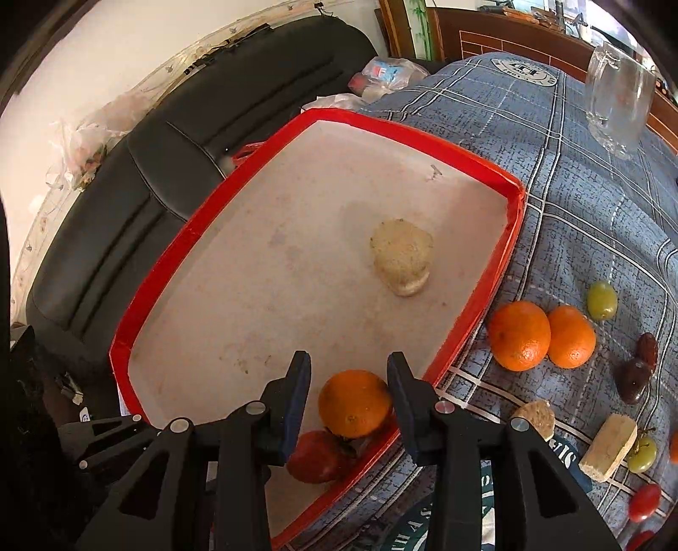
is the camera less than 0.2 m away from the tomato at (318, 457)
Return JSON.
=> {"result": true}
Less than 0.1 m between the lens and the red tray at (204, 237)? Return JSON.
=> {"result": false}
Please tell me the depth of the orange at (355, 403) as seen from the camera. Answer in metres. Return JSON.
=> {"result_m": 0.108}
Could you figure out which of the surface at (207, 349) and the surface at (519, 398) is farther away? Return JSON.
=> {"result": "surface at (207, 349)"}
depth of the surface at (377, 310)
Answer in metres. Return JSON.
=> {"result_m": 0.152}
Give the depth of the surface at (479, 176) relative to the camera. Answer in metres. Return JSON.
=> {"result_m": 0.159}
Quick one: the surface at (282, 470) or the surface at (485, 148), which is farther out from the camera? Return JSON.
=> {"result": "surface at (485, 148)"}
